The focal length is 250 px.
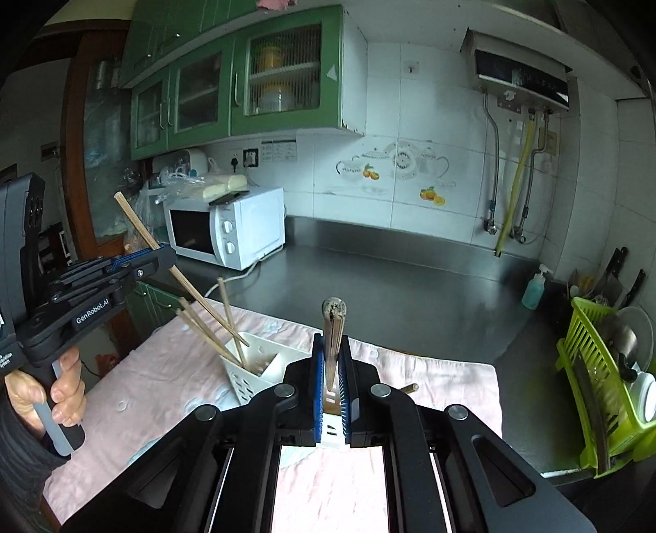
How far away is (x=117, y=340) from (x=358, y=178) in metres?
1.645

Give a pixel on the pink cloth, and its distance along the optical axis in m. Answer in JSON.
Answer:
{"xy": [431, 381], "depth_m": 0.443}

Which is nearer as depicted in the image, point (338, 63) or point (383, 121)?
point (338, 63)

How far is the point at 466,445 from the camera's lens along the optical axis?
0.050m

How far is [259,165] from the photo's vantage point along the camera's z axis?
3.382ft

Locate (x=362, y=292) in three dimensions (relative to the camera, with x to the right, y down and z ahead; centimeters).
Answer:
(10.8, 4.0, 76.8)

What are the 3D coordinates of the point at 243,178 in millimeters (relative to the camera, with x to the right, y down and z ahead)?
(-368, -444, 1010)

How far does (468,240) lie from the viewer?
0.869 metres

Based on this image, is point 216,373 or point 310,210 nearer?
point 216,373

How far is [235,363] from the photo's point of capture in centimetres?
31.1

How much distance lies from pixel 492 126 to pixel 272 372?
1000 mm

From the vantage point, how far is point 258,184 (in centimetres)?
107.5

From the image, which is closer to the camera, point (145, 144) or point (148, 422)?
point (148, 422)

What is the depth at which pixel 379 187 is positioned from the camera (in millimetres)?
913

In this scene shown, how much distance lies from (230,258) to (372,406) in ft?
2.770

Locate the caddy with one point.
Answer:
(254, 373)

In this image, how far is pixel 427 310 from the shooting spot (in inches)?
26.98

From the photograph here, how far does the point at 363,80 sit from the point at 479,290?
2.833ft

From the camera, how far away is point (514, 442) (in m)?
0.296
